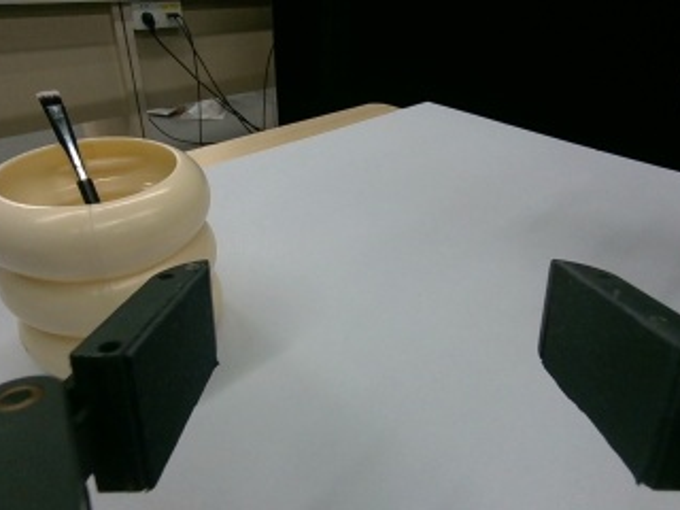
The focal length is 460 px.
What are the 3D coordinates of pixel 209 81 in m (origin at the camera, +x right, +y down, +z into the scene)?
(-0.461, -0.612, 1.627)

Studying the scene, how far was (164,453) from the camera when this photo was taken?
73 millimetres

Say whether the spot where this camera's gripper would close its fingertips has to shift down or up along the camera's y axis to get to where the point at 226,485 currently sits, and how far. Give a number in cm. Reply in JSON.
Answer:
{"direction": "down", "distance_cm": 9.0}

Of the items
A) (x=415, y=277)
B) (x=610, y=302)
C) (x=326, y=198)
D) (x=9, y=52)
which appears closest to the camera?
(x=610, y=302)

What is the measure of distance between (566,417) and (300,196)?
10.79 inches

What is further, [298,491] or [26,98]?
[26,98]

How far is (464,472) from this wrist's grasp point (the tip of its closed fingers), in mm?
136

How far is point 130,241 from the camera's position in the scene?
0.191 metres

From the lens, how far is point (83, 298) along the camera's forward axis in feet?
0.652

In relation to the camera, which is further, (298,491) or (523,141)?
(523,141)

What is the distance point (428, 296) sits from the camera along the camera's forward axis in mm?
308

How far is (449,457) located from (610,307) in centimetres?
16.4

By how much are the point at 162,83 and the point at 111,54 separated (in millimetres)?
176

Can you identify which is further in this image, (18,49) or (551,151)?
(18,49)

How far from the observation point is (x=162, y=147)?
241 millimetres

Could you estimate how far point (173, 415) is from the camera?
3.01 inches

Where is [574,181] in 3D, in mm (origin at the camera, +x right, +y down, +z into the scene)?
(241, -75, 470)

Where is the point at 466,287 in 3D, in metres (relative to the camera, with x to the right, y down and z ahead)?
(0.087, 0.023, 0.317)

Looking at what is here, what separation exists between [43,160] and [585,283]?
25.6 cm

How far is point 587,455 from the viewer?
0.705 feet

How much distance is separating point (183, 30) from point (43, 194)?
57.77 inches

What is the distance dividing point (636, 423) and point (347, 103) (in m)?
1.385

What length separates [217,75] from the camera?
1.643m

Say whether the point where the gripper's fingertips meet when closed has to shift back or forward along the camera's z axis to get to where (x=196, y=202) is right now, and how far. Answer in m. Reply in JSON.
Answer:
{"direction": "forward", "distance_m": 0.104}

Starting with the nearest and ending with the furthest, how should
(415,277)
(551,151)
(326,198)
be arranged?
(415,277) → (326,198) → (551,151)

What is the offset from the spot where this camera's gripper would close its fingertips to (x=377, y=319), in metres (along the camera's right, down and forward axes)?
(0.013, 0.033, 0.173)

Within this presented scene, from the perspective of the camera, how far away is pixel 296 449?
21.1cm
